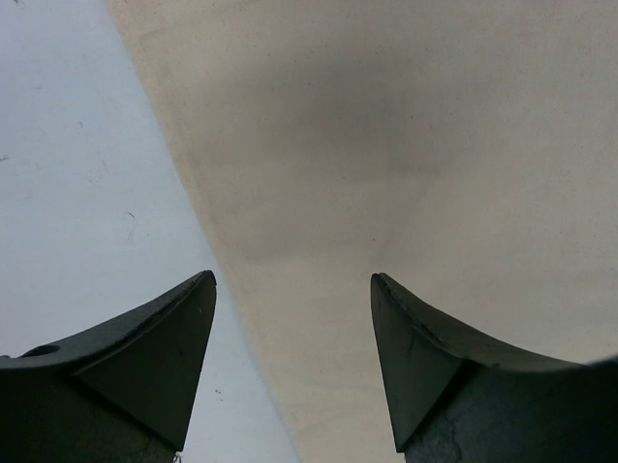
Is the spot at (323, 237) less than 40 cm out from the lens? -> Yep
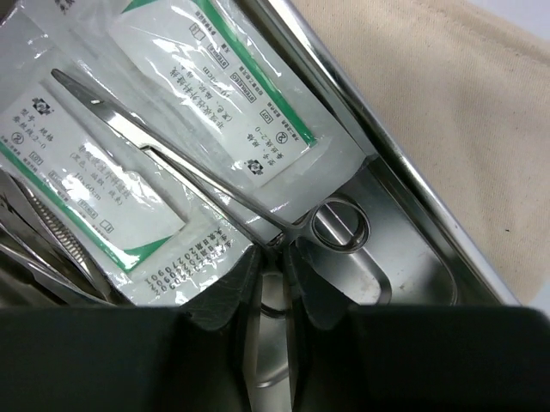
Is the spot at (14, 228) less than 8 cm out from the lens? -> Nope
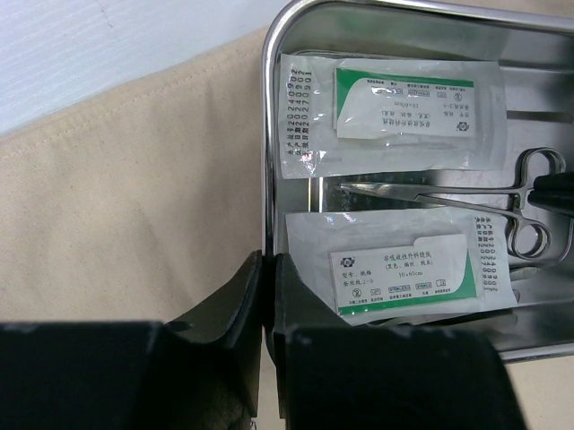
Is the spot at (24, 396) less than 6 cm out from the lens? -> Yep
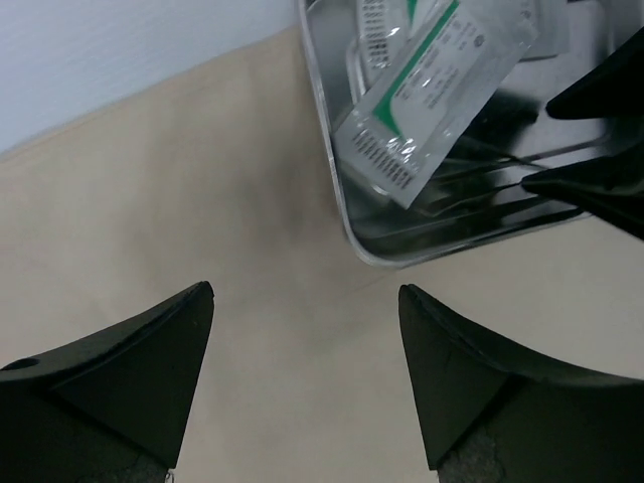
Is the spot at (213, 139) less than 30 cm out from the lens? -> Yep
